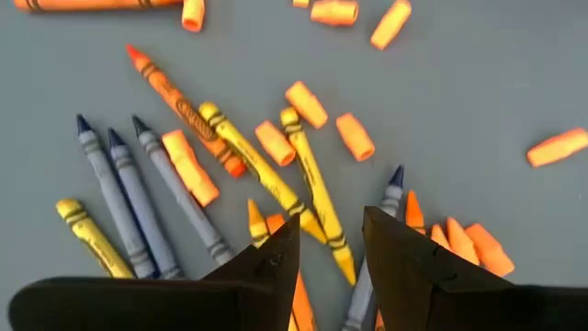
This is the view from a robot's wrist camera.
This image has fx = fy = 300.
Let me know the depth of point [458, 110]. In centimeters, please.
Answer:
16.1
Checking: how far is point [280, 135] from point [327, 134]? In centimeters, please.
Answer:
2.5
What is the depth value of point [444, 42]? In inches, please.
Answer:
6.5
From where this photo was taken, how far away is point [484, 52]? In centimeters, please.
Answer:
16.6
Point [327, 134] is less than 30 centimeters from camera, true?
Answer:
Yes.
